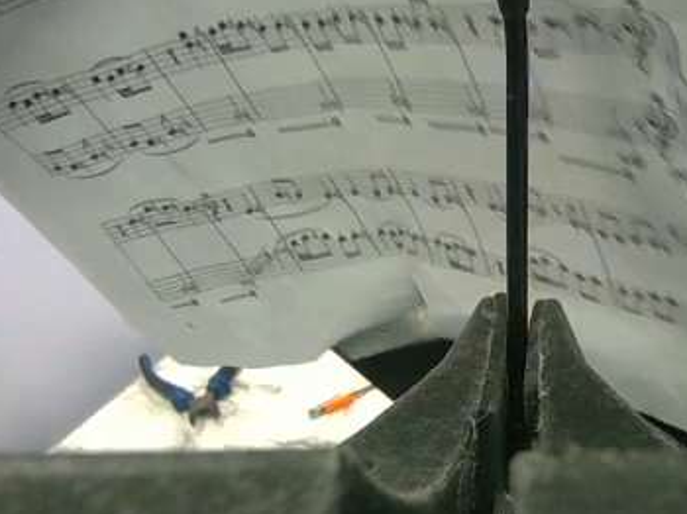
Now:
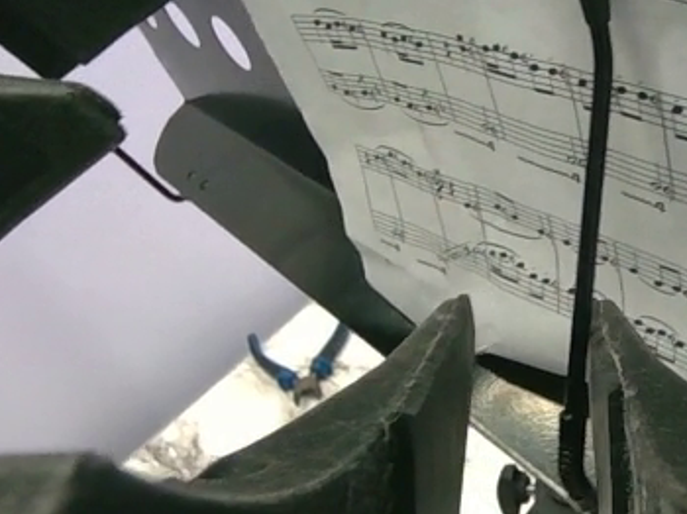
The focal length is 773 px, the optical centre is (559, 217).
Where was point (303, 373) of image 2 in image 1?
[199, 393]
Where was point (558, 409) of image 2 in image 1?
hidden
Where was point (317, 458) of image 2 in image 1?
on the gripper
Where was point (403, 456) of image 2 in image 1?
on the gripper
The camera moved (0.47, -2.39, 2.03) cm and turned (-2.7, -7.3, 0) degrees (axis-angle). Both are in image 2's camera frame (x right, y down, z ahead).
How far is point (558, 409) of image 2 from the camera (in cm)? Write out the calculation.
Same point in image 1: hidden, so can't triangulate
Depth ≈ 20.4 cm
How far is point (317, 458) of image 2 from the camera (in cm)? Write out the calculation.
Same point in image 1: it moves with the camera, so can't triangulate
Depth ≈ 7.5 cm
